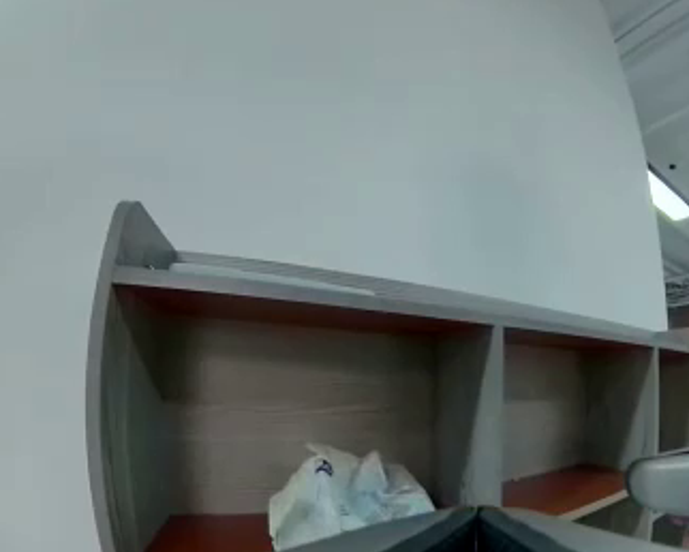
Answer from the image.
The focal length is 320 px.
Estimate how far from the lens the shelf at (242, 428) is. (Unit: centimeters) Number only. 32.4
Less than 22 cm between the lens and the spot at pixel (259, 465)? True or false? false
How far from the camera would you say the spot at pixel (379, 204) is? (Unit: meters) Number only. 0.427
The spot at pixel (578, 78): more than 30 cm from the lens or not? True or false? true
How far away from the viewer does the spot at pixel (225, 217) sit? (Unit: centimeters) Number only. 38.9
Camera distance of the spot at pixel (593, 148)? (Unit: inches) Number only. 22.8
